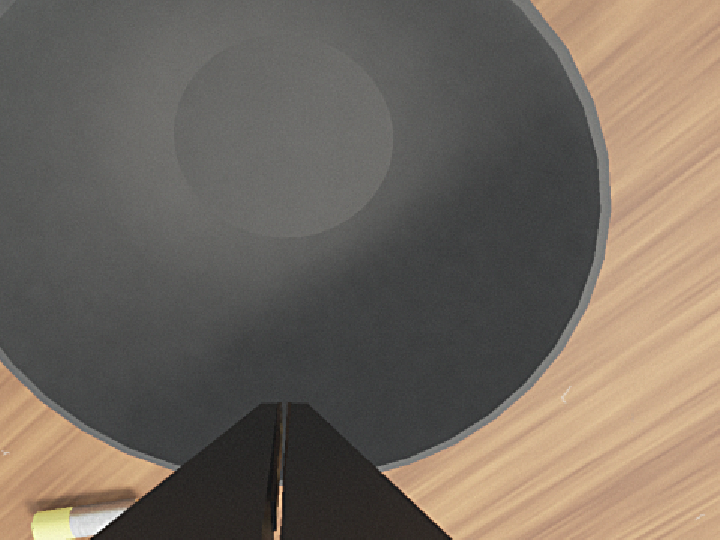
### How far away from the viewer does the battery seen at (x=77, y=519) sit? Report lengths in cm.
41.3 centimetres

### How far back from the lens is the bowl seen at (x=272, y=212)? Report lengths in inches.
13.3 inches

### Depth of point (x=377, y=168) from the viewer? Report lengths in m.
0.331 metres

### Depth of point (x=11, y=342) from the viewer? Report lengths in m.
0.284 metres

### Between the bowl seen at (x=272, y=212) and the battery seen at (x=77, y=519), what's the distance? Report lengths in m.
0.184 metres

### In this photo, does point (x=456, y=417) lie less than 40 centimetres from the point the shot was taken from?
Yes

